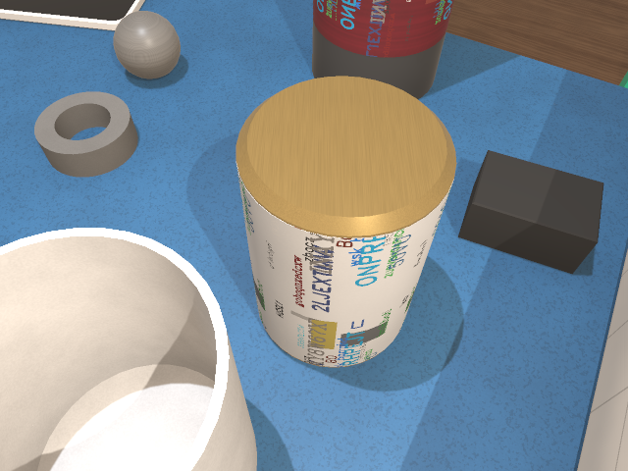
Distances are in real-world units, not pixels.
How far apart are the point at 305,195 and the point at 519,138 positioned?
0.742ft

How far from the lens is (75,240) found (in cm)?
15.6

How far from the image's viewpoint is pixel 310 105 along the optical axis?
18.1 centimetres

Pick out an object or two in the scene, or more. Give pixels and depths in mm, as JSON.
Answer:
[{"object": "box", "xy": [534, 212], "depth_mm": 257}]

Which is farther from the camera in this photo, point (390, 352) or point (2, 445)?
point (390, 352)

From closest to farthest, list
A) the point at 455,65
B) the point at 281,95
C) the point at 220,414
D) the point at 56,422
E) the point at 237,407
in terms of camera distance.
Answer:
1. the point at 220,414
2. the point at 237,407
3. the point at 281,95
4. the point at 56,422
5. the point at 455,65

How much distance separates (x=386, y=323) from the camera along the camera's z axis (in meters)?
0.212

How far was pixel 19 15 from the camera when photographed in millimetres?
392

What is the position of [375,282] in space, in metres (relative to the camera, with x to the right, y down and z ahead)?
(0.021, 0.016, 0.177)

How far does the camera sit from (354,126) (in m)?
0.175

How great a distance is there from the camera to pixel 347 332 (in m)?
0.206

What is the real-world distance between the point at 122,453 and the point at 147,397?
24 mm

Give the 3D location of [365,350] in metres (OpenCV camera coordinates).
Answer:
(0.023, 0.050, 0.226)

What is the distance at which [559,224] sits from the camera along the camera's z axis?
0.830 feet

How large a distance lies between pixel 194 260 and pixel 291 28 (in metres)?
0.218

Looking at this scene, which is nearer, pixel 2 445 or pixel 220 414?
pixel 220 414

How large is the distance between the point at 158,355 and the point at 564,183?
21.7cm

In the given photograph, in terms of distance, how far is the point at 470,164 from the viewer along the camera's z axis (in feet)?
1.042
